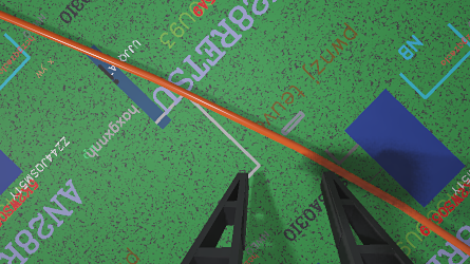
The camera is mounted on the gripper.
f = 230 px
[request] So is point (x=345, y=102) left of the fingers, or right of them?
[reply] Right
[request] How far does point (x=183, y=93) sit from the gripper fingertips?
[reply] 80 mm
